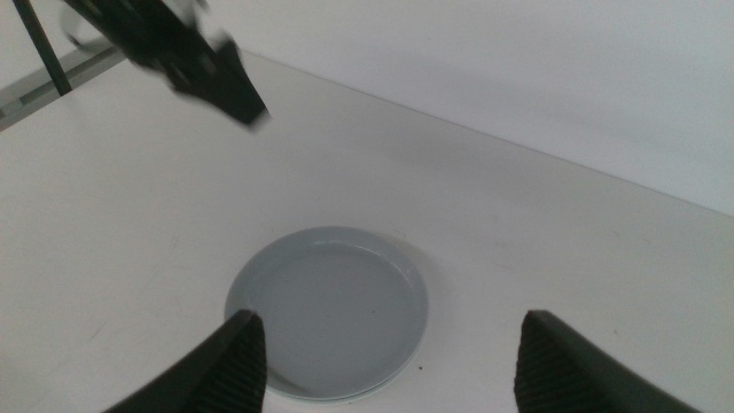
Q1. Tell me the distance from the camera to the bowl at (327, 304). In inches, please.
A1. 19.6 inches

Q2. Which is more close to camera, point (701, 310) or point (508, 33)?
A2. point (701, 310)

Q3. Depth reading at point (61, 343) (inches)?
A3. 18.8 inches

